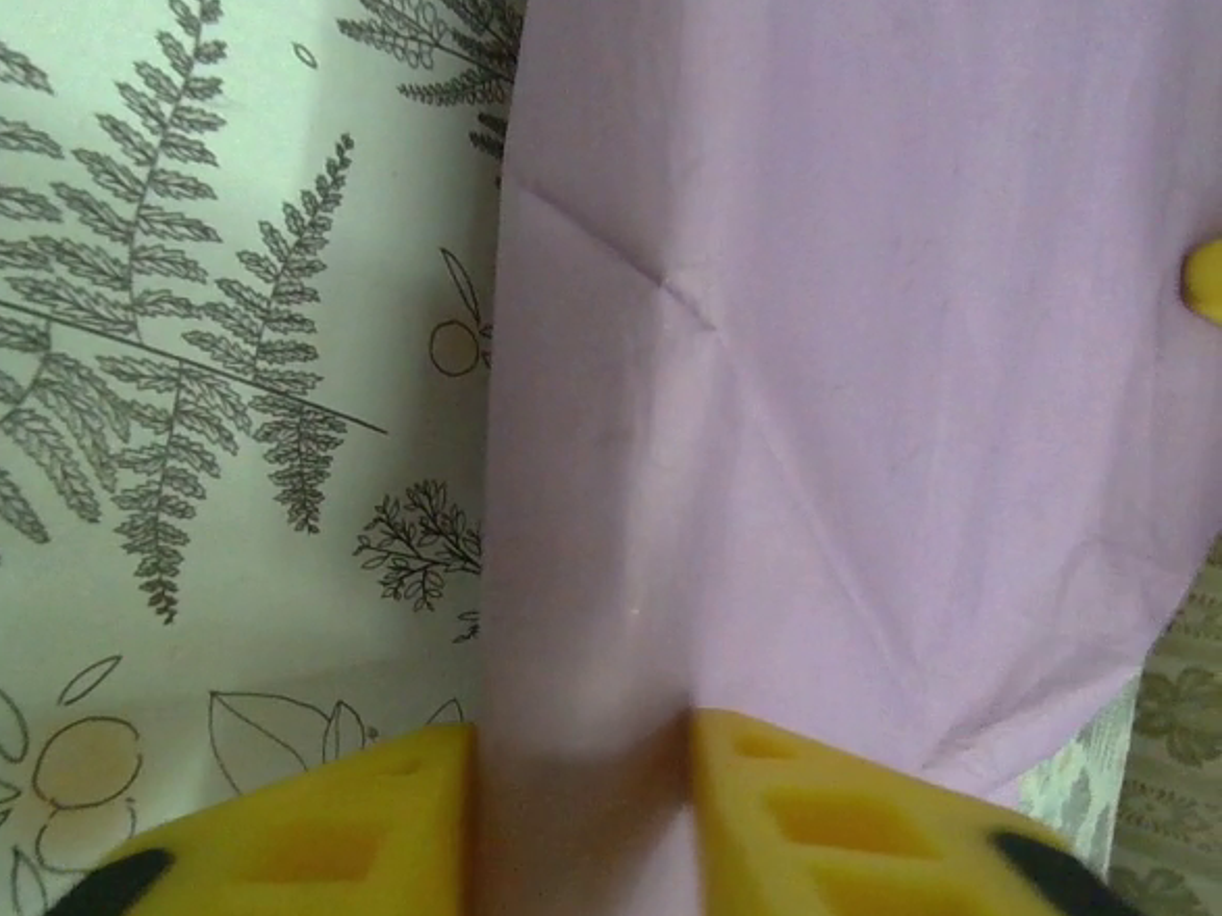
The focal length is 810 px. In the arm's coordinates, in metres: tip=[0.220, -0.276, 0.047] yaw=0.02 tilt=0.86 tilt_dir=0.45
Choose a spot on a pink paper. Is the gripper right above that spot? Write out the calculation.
Pink paper: pixel (858, 384)
Going straight down, the gripper lands at: (578, 753)
Offset right in the picture ~ 0.094 m
Offset up in the picture ~ 0.038 m
Picture right, in the arm's axes = (cos(yaw), sin(yaw)) = (cos(0.02), sin(0.02)) = (1.000, 0.020)
Picture up, in the arm's axes = (-sin(yaw), cos(yaw)) = (-0.020, 1.000)
Move = offset right * picture right + offset up * picture up = 0.094 * (1.000, 0.020) + 0.038 * (-0.020, 1.000) = (0.093, 0.040) m
New position = tip + move = (0.220, -0.276) + (0.093, 0.040) = (0.313, -0.236) m
Length of the move = sqrt(0.093**2 + 0.040**2) = 0.101 m
Lined up (within 0.02 m)? 0.101 >= 0.02, so no
